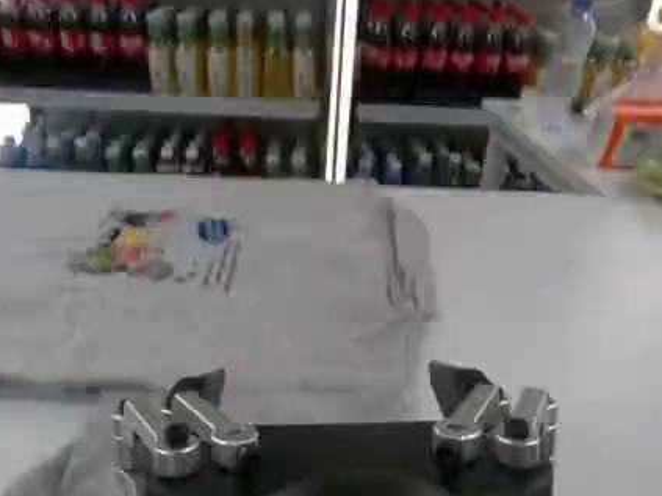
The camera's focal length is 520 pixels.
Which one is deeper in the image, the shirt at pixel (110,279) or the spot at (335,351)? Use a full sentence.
As for the spot at (335,351) and the shirt at pixel (110,279), the farther away is the shirt at pixel (110,279).
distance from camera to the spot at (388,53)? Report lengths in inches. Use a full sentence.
The distance from the camera to the spot at (388,53) is 51.6 inches.
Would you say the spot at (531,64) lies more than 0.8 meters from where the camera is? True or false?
true
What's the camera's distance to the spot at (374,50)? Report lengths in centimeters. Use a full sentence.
In camera coordinates, the spot at (374,50) has a depth of 129.7 centimeters.
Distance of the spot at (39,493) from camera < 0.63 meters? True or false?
true
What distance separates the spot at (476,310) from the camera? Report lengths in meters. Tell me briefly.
The spot at (476,310) sits 0.435 meters from the camera.
